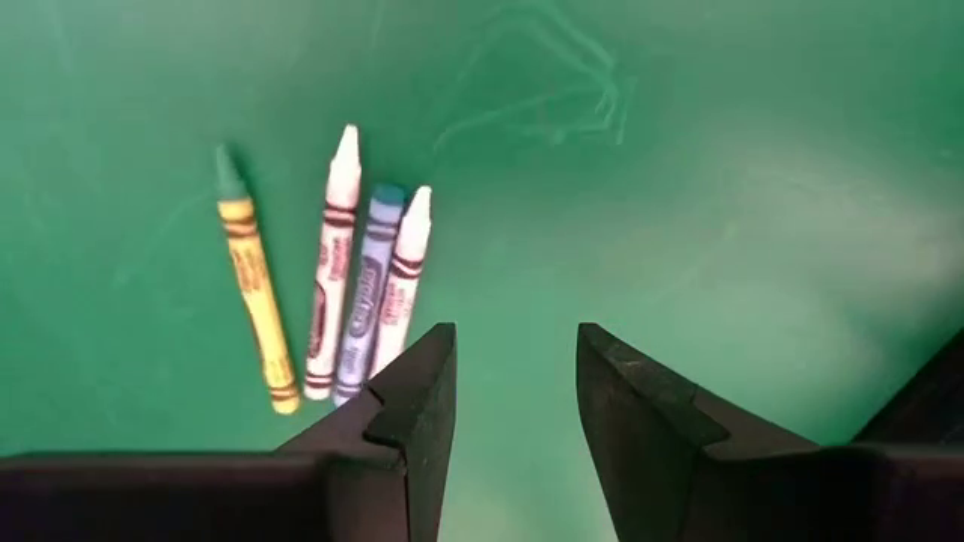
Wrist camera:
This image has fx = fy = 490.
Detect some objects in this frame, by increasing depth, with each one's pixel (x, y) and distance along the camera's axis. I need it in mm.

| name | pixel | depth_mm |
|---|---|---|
| white crayon | [339, 216] | 133 |
| yellow crayon | [235, 204] | 134 |
| purple crayon | [386, 207] | 134 |
| white crayon | [414, 232] | 135 |

